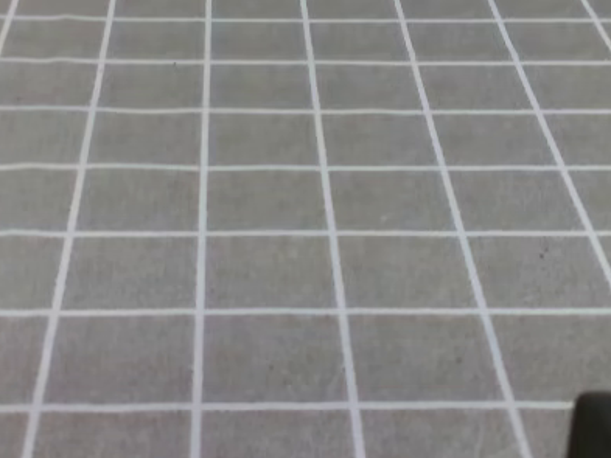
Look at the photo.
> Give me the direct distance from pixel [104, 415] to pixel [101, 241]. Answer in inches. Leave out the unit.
3.3
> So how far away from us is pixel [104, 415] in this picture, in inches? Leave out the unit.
11.8
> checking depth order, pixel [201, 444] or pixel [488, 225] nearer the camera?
pixel [201, 444]
